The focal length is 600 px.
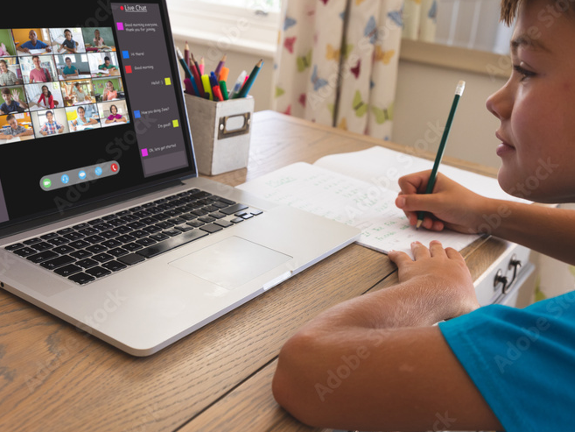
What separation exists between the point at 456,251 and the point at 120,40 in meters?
0.53

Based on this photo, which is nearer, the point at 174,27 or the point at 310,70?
the point at 310,70

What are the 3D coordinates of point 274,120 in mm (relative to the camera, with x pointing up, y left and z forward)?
(227, 31, 1414)

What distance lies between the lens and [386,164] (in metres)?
1.17

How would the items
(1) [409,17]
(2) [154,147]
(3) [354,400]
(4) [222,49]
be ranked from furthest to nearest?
1. (4) [222,49]
2. (1) [409,17]
3. (2) [154,147]
4. (3) [354,400]

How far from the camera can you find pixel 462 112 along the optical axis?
6.33ft

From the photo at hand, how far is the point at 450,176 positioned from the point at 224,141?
438mm

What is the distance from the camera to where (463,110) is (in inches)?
75.8

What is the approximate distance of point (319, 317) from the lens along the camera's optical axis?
0.57 metres

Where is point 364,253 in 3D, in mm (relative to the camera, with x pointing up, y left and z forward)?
(-49, -101, 786)

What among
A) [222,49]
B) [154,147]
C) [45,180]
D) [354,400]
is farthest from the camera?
[222,49]

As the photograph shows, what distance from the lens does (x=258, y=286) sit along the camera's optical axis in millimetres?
637

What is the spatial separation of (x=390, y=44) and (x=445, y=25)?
0.20m

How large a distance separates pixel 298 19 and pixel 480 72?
2.07 feet

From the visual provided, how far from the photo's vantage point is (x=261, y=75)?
2.44 meters

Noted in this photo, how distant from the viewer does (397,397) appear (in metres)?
0.47

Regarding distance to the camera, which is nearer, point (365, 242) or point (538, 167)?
point (538, 167)

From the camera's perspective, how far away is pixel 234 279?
0.64 m

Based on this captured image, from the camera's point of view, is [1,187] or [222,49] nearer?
[1,187]

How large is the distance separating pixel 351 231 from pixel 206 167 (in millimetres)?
299

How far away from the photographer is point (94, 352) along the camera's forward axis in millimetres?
529

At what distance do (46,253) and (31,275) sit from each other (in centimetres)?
4

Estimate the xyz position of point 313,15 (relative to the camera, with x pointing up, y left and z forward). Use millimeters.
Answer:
(687, -90, 2025)
